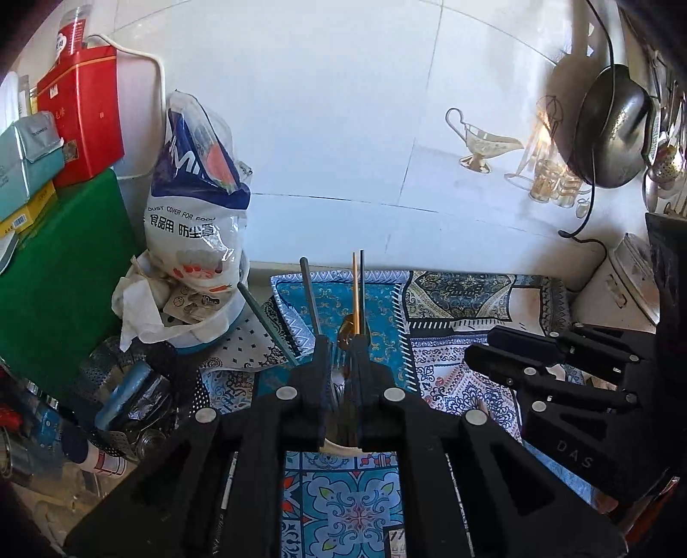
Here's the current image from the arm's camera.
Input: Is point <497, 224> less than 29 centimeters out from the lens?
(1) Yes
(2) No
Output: (2)
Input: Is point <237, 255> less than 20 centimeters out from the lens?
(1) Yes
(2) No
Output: (2)
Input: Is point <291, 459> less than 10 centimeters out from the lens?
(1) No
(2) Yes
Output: (1)
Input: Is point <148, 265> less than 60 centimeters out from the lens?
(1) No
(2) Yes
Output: (2)
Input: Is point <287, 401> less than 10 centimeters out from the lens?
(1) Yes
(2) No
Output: (1)
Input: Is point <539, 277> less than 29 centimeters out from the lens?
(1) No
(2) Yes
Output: (1)
